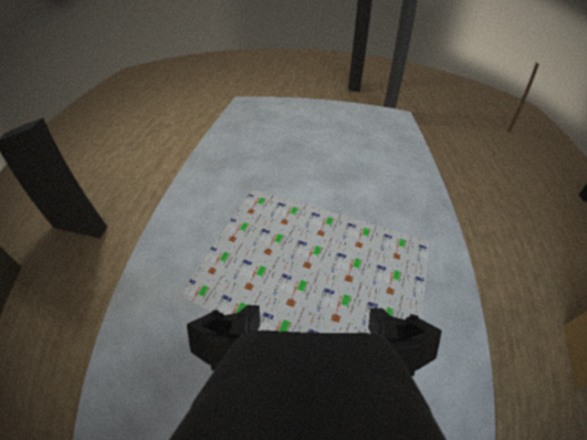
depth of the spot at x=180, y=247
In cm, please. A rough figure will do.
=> The camera is 35 cm from the spot at x=180, y=247.
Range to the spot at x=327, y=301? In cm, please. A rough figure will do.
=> 30 cm from the camera.
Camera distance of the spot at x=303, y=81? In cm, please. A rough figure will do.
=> Its depth is about 252 cm.
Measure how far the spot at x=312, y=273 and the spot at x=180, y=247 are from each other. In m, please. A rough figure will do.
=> Approximately 0.19 m.
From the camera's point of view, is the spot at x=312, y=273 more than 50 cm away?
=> No.
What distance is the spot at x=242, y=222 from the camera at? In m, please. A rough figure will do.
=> Its depth is about 0.38 m.
